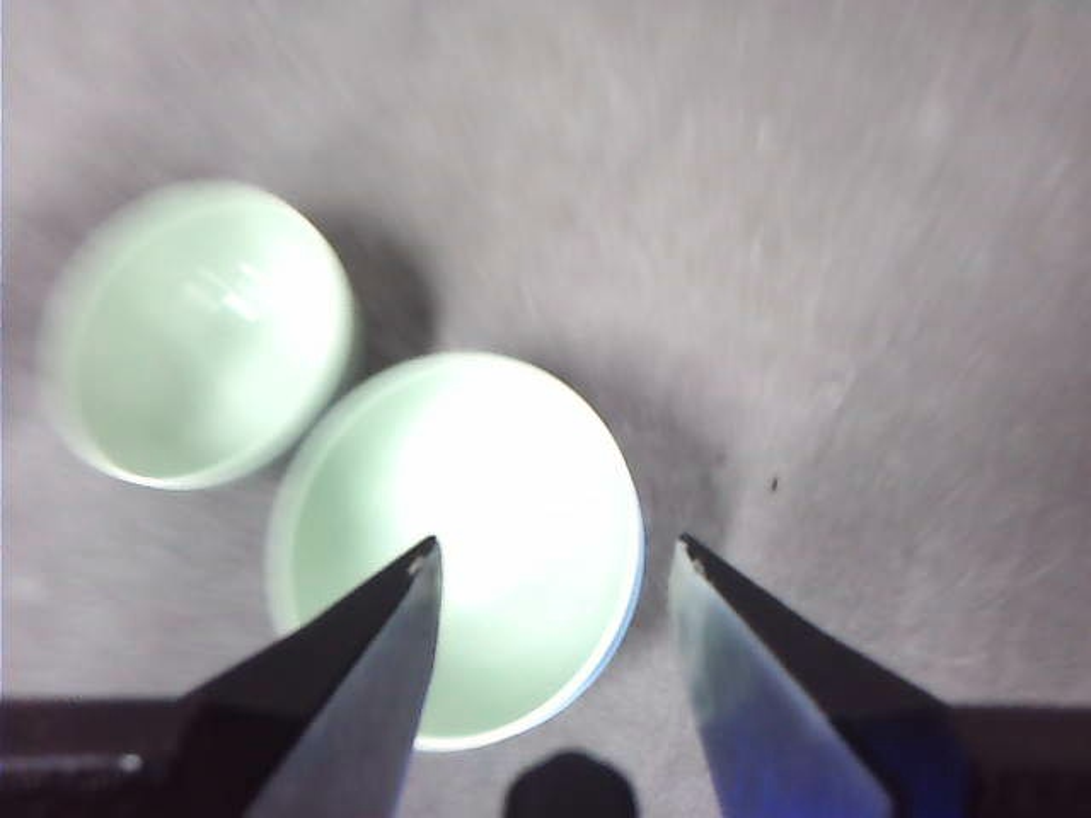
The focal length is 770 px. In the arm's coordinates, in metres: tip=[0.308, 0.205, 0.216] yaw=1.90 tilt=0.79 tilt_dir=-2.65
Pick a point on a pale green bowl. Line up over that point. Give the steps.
Pale green bowl: at (457, 547)
Spot straight below the gripper: (629, 660)
Offset right in the image ≈ -0.072 m
Offset up in the image ≈ 0.045 m
Image right, in the arm's axes = (cos(yaw), sin(yaw)) = (cos(1.90), sin(1.90)) = (-0.323, 0.946)
Image up, in the arm's axes = (-sin(yaw), cos(yaw)) = (-0.946, -0.323)
Move = offset right × image right + offset up × image up = -0.072 × (-0.323, 0.946) + 0.045 × (-0.946, -0.323) = (-0.019, -0.083) m
Target = tip + move = (0.308, 0.205) + (-0.019, -0.083) = (0.289, 0.122) m
Distance to move = √((-0.019)² + (-0.083)²) = 0.085 m
Lined up before the move (within 0.02 m)? 0.085 ≥ 0.02, so no
